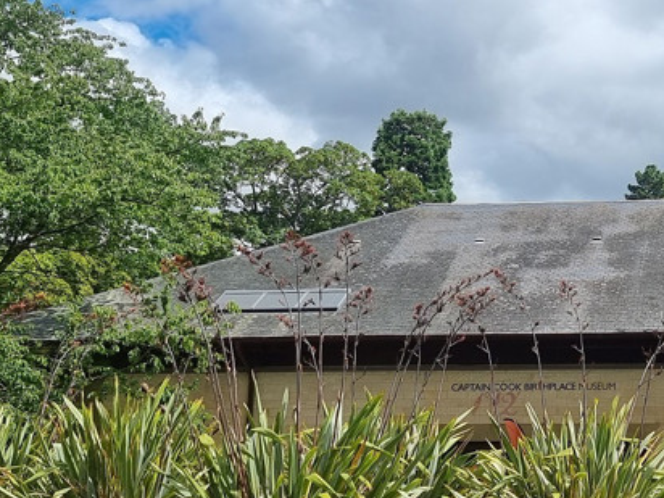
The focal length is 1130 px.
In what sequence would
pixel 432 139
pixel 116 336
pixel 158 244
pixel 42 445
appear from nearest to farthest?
pixel 42 445
pixel 116 336
pixel 158 244
pixel 432 139

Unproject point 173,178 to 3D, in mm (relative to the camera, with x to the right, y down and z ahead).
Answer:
(-2672, -1190, 19524)

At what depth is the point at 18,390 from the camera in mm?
16265

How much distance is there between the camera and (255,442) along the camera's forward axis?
288 inches

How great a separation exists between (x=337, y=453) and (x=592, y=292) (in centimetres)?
1334

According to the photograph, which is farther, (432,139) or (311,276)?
(432,139)

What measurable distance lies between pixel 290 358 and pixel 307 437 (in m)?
12.3

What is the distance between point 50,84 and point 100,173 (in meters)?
2.58

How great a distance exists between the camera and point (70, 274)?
83.7 feet

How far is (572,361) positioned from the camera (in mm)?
18883

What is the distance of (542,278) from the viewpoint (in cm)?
2058

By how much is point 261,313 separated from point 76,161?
4.23 metres

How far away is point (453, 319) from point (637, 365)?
3249 mm

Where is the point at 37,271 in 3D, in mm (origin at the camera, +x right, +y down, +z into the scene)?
(-5665, 455, 22399)

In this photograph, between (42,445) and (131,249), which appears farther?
(131,249)

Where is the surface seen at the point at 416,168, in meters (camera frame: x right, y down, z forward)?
(3.96, -3.75, 52.76)

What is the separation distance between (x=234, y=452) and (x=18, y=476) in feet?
7.13

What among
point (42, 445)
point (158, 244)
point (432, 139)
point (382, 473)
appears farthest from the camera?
point (432, 139)

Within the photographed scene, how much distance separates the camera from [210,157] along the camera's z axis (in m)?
27.3

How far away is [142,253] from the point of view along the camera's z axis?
65.3 feet

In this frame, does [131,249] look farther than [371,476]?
Yes

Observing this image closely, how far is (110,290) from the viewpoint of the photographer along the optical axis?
881 inches

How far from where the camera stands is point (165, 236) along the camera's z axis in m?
19.4
